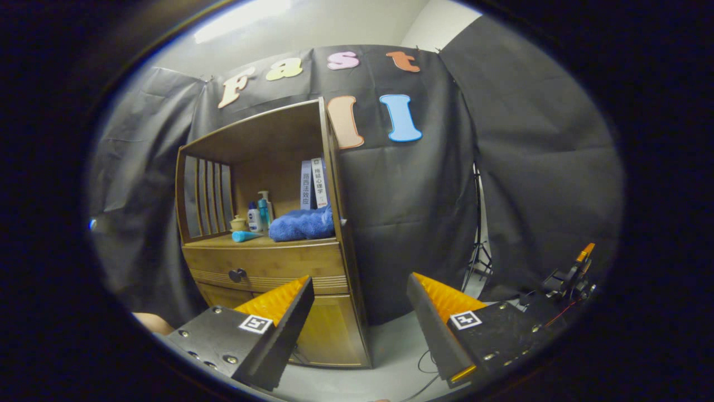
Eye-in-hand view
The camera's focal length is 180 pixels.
Find the distance between the drawer seen at [268, 269] and the camera. I need it in cm. Roughly is fine.
Answer:
37 centimetres
what depth is the soft blue towel seen at [303, 224] at
I need it in cm. Roughly is fine.
Answer:
38 centimetres
What depth would a depth sensor at the camera report for the blue tube seen at [243, 236] (cm)? Roughly is fine.
Answer:
43 centimetres
How much deeper does the point at [458, 190] sit in the image than the point at [302, 109] (cm)? Roughly is fine.
Answer:
38 centimetres
Between the blue tube seen at [243, 236] and the point at [235, 220], what's the distance (cm)? Roughly is fine.
Answer:
31 centimetres
The point at [325, 76] — depth (cm)? Roughly is fine.
Answer:
72 centimetres
